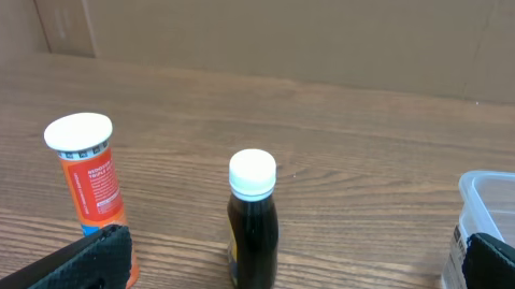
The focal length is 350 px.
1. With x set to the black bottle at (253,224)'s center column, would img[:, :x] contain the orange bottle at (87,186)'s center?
yes
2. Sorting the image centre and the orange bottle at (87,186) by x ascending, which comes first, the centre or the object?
the object
